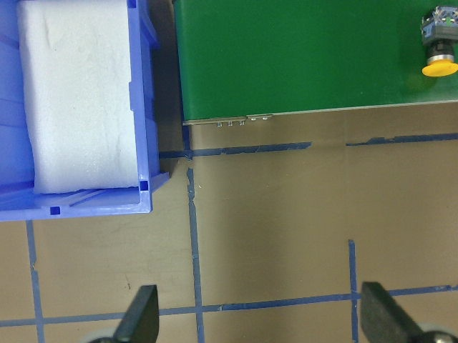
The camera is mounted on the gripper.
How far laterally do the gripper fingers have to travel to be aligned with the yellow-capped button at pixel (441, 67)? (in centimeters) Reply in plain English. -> Taken left-right from the claw, the yellow-capped button at pixel (441, 67) is located 24.5 cm to the right.
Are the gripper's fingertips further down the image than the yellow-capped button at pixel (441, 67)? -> Yes.
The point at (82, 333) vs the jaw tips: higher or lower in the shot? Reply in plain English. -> The point at (82, 333) is lower in the shot.
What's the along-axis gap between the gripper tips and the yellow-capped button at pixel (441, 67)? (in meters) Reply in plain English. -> Along where the gripper points, the separation between its tips and the yellow-capped button at pixel (441, 67) is 0.261 m.
